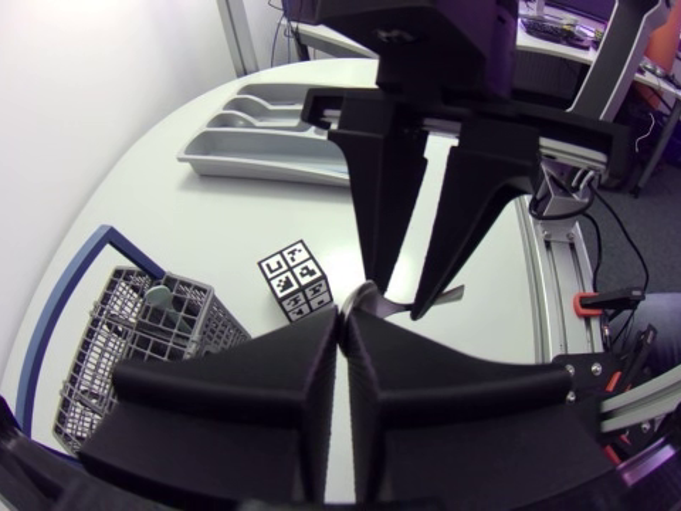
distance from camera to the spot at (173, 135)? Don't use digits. Seventy-one centimetres.
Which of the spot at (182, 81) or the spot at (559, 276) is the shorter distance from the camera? The spot at (559, 276).
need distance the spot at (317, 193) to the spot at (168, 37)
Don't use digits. Sixty-nine centimetres.
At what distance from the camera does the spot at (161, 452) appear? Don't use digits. Three centimetres.
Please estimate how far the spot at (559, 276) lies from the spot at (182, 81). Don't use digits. One hundred five centimetres.
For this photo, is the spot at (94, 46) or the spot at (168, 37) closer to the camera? The spot at (94, 46).
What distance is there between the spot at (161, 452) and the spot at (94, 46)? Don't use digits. Ninety-four centimetres.
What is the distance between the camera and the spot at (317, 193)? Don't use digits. Fifty-six centimetres.
